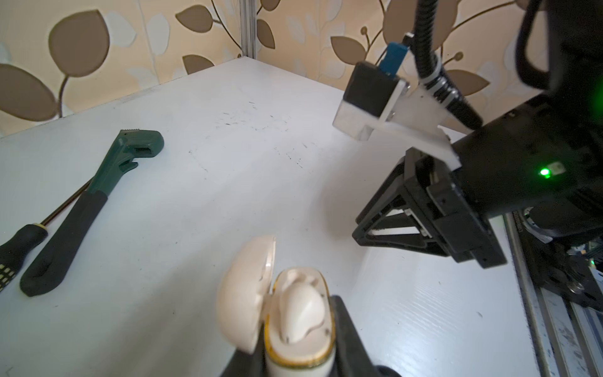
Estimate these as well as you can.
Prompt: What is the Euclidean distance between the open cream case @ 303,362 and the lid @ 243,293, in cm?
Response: 3 centimeters

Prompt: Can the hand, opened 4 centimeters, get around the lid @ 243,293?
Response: yes

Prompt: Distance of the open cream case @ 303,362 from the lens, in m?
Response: 0.06 meters

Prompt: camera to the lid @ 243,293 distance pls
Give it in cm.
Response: 7 centimeters

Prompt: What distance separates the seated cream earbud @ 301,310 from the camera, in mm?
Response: 64 millimeters

